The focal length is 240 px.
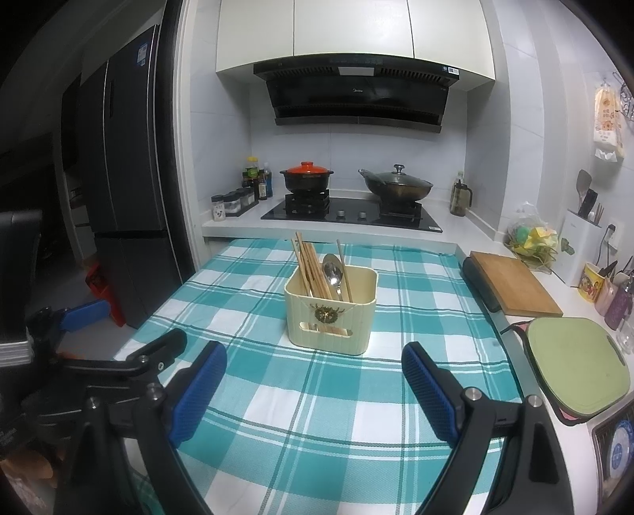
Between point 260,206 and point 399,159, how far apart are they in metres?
0.80

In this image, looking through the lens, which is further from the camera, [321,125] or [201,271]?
[321,125]

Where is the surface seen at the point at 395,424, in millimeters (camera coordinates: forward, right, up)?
(307, 126, -232)

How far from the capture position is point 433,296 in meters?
0.59

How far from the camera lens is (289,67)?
2.445 ft

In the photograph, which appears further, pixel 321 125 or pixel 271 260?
pixel 321 125

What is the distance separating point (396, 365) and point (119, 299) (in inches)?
72.73

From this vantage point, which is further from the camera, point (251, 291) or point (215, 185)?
point (215, 185)

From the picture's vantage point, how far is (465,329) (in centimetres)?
47.4

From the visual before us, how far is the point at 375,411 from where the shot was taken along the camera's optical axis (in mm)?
334

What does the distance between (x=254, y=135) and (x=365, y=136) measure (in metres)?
0.64

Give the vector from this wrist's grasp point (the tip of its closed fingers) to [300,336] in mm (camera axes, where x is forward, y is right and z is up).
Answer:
(323, -26, -82)

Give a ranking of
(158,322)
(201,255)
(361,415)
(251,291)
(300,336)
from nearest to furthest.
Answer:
1. (361,415)
2. (300,336)
3. (158,322)
4. (251,291)
5. (201,255)

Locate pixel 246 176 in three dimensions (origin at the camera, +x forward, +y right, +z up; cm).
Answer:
(121.5, -36.1, 53.3)

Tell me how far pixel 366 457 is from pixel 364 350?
21.1 cm

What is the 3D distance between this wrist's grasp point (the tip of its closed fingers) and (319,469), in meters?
0.26

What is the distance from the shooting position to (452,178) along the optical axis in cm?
114.2

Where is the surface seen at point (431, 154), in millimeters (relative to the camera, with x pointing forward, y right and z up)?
(1113, 653, 662)

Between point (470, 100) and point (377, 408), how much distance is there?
1.45 metres

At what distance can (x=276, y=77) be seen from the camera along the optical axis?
0.86 meters

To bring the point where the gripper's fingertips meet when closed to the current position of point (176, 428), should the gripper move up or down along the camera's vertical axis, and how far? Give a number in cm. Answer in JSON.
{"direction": "down", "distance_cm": 1.8}

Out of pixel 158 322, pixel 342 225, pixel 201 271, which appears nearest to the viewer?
pixel 158 322

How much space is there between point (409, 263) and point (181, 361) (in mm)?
707

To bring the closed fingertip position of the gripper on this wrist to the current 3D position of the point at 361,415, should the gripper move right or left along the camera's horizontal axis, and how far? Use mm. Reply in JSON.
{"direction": "right", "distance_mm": 74}

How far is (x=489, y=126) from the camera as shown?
733 millimetres

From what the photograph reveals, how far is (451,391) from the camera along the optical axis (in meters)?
0.08

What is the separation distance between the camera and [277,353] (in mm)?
449
